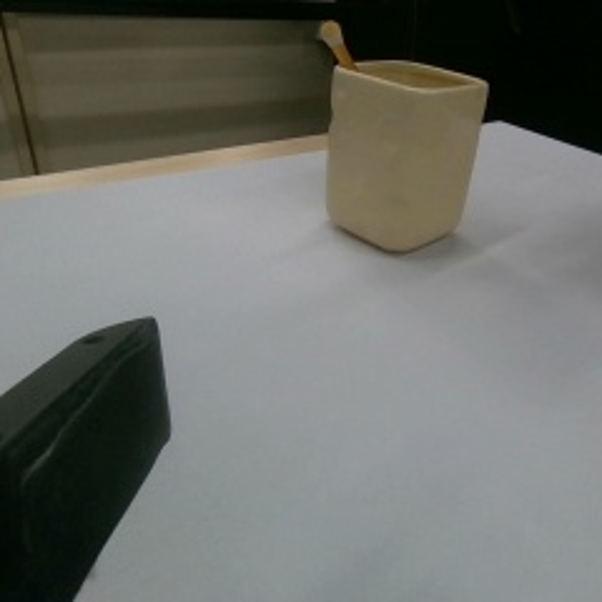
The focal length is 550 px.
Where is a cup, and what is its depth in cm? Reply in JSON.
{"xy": [407, 151], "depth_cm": 33.1}
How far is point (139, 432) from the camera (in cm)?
7.9
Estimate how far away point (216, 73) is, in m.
1.617
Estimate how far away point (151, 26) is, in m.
1.427
